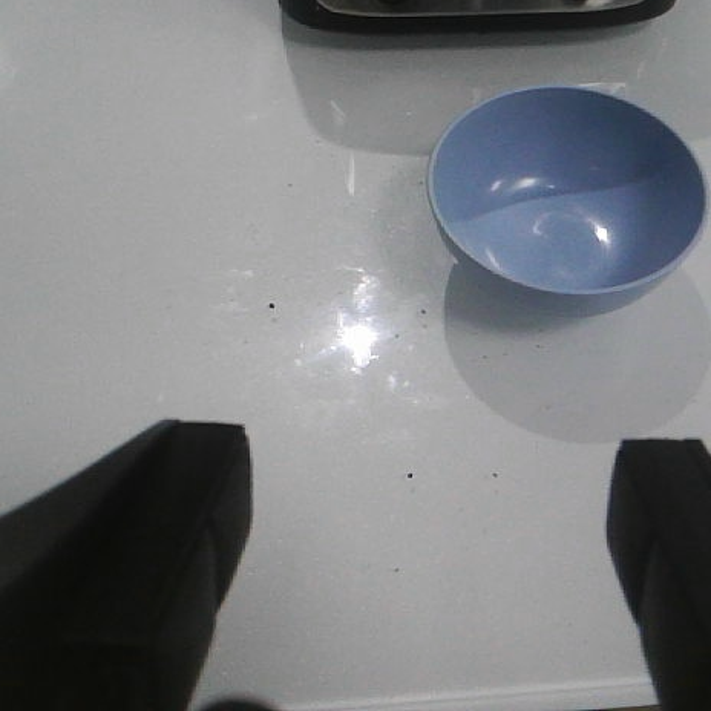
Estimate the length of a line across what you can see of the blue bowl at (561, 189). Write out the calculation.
Actual size ≈ 13.4 cm
Edge pixels: (430, 175), (704, 206)
Size in the image = sqrt((704 - 430)^2 + (206 - 175)^2) = 276 px
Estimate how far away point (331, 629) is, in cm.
30.5
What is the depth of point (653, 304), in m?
0.395
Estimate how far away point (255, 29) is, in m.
0.514
